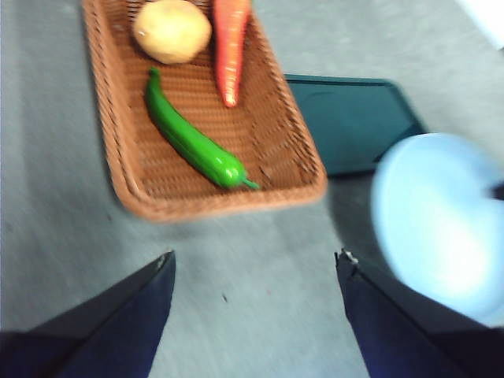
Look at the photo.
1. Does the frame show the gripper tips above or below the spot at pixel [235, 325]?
above
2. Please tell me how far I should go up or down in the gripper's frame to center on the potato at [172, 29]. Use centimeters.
9.7 cm up
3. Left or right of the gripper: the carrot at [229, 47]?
left
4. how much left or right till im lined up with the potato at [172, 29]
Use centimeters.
8.8 cm to the left
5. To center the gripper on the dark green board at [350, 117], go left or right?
right
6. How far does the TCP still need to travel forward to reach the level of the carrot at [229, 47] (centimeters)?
32.6 cm
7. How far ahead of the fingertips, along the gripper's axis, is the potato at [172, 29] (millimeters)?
289 mm
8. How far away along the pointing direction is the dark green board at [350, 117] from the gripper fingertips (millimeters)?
397 mm
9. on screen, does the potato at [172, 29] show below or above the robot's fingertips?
above
